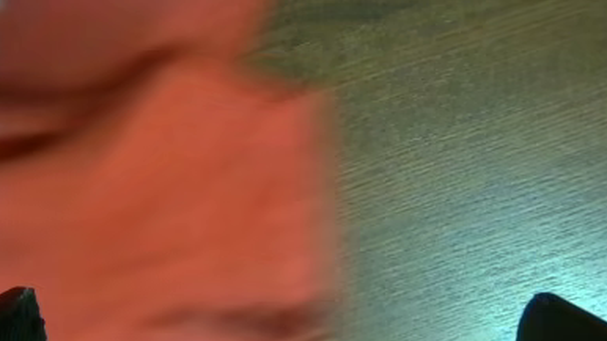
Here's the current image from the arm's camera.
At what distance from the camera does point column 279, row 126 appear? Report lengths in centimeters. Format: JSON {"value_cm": 25.5}
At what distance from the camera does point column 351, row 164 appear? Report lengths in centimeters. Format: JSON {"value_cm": 25.9}
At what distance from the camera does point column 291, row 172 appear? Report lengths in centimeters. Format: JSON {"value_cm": 25.7}
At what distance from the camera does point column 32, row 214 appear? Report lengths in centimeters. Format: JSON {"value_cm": 24.6}
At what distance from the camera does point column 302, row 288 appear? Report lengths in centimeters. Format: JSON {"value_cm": 26.0}
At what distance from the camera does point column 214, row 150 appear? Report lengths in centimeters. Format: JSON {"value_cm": 25.3}
